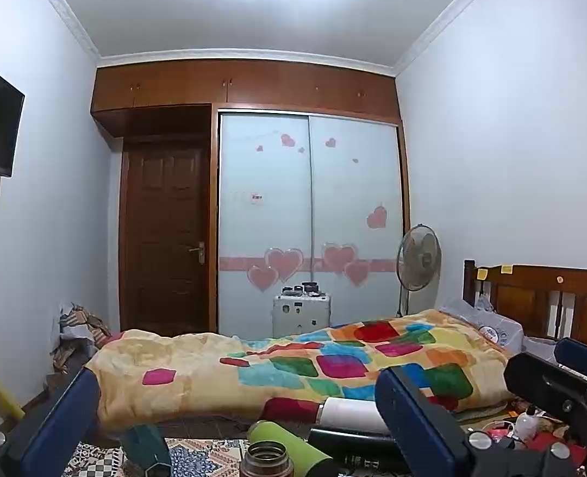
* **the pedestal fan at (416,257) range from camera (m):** 2.07
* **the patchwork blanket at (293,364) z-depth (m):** 0.99
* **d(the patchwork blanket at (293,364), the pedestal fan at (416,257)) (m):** 1.38
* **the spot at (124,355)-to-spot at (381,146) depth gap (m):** 1.77
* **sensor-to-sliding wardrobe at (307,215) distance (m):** 2.52
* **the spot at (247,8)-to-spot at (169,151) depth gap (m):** 1.07
